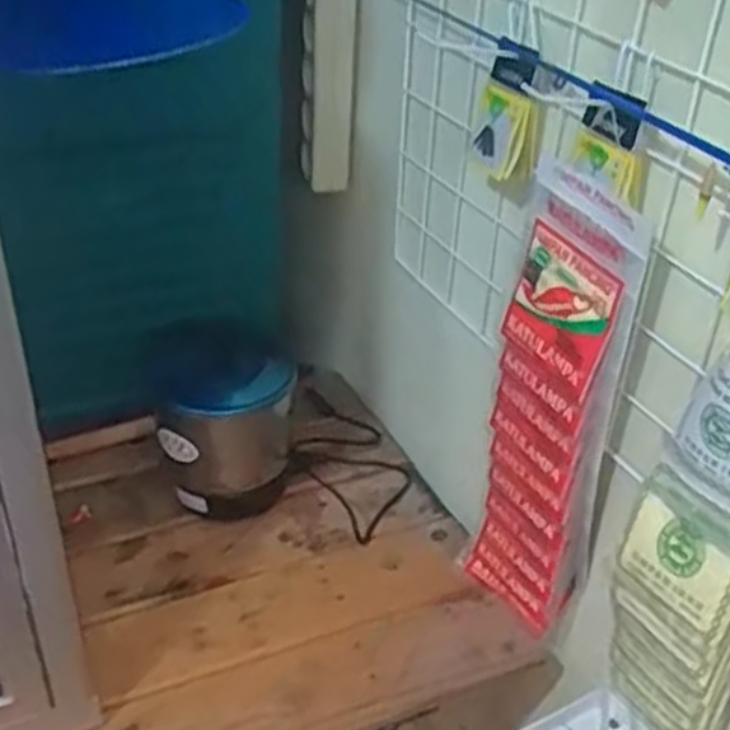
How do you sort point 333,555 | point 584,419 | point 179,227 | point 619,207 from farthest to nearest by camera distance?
point 179,227 → point 333,555 → point 584,419 → point 619,207

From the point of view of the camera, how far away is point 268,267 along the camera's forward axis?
3.562ft

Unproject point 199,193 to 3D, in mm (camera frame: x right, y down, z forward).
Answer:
(-167, -172, 993)

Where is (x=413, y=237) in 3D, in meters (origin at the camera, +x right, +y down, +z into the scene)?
(0.046, -0.119, 0.918)

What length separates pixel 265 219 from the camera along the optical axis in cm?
104.1

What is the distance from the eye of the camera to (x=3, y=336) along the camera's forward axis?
0.567 metres

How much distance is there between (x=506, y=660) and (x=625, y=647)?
12.4cm

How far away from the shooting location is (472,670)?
822 mm

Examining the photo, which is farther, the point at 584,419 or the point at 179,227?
the point at 179,227

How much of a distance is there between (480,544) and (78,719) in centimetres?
37.0

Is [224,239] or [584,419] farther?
[224,239]

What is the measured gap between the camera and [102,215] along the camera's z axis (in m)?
0.944

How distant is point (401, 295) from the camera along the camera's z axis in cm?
97.1

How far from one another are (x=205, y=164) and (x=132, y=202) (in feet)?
0.260

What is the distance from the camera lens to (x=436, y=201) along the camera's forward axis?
87.1cm

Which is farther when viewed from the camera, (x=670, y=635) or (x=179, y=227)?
(x=179, y=227)

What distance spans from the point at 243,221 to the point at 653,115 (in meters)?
0.525

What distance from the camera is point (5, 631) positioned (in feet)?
2.246

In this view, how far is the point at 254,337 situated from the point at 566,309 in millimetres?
520

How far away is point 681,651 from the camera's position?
0.659 meters

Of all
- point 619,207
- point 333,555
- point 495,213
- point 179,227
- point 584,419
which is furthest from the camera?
point 179,227

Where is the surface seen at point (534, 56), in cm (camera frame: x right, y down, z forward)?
(12.0, -21.8, 69.7)

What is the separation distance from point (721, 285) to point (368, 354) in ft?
1.711
